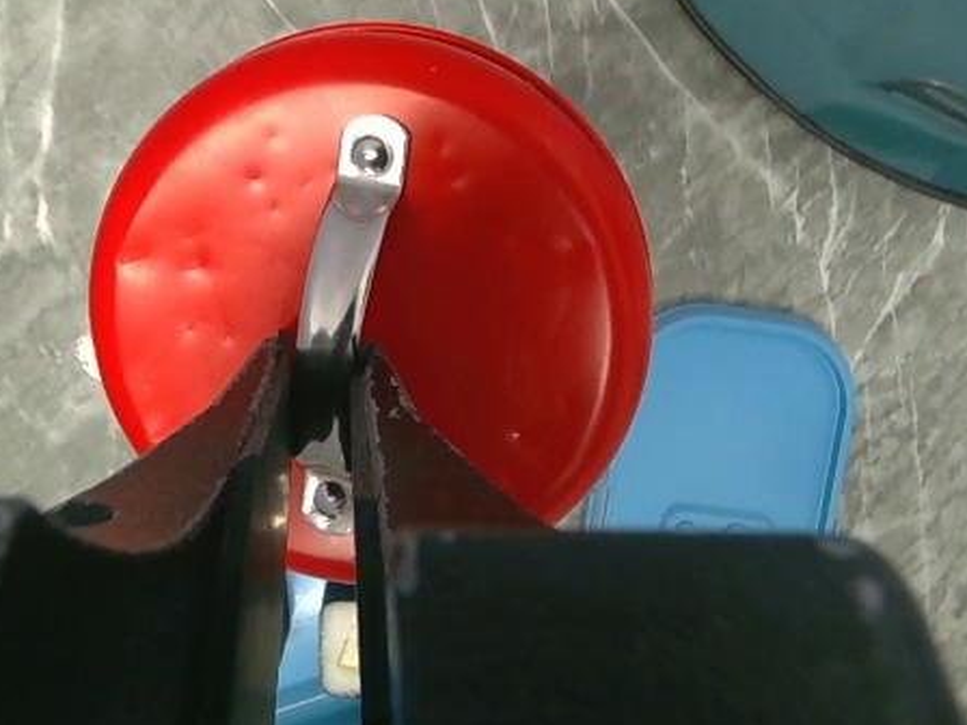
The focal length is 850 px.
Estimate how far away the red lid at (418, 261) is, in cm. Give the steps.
Physical span ≈ 10.0 cm
Endpoints: (106, 208), (650, 302)
Apparent span = √((650 - 106)² + (302 - 208)²) = 552 px
Depth = focal length · physical span / apparent span = 850 · 10.0 / 552 = 15.4 cm
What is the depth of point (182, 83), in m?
0.352
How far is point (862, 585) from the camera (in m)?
0.032
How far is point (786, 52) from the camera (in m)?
0.324
